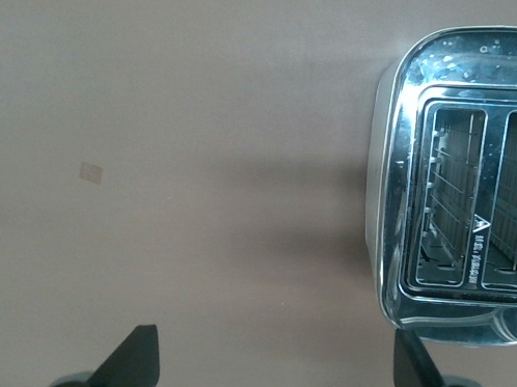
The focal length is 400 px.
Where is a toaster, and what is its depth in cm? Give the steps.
Pixel: (486, 180)
Endpoints: (467, 343), (496, 26)
Apparent size = sqrt((496 - 467)^2 + (343 - 26)^2) = 318 px
True size ≈ 24.6 cm
Distance from the camera = focal length * true size / apparent size = 400 * 24.6 / 318 = 30.9 cm
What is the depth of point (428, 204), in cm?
31.1
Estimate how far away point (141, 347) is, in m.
0.14
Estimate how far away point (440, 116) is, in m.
0.31
